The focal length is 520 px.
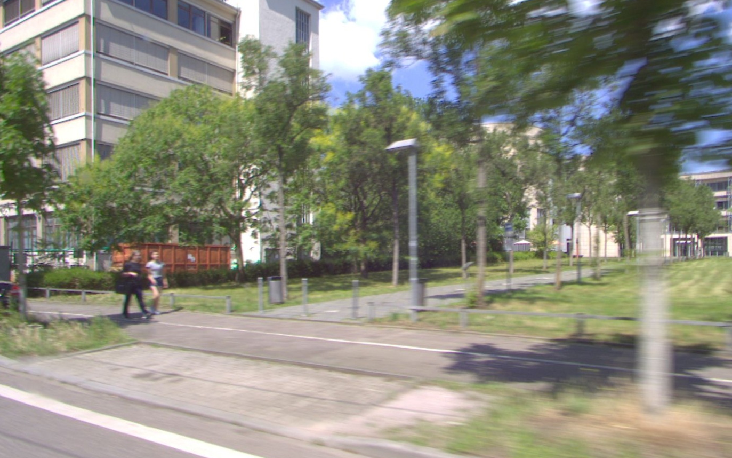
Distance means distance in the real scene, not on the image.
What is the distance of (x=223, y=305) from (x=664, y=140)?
41.7 feet

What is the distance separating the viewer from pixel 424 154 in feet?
72.6

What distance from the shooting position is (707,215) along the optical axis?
4861 cm

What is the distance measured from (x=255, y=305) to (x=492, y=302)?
6441mm

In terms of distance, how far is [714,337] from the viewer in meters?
7.67

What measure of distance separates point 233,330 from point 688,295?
12604 mm

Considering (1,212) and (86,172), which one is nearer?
(86,172)

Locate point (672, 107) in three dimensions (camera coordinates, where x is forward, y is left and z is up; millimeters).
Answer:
(3676, -2231, 852)

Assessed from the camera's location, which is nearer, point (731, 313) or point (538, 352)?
point (538, 352)

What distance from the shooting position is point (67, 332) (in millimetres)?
9817

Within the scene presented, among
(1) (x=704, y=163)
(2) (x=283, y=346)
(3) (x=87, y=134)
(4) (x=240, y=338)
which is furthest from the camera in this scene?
(3) (x=87, y=134)

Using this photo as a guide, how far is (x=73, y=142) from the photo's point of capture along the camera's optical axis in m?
36.4

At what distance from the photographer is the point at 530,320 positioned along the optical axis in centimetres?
983

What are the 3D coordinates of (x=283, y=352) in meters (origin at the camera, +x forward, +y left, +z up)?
(8.30, 1.28, -1.86)

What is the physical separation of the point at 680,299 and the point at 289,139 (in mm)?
12718

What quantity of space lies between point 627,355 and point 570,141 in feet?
37.5

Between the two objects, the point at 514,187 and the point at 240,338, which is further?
the point at 514,187

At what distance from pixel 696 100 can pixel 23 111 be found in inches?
429

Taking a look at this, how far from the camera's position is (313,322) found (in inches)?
446

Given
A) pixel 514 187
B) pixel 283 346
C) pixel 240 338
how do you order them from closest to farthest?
pixel 283 346, pixel 240 338, pixel 514 187

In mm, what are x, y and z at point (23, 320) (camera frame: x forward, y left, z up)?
(10313, 6382, -1649)

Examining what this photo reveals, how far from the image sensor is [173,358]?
827 centimetres

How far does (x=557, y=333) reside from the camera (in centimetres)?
860
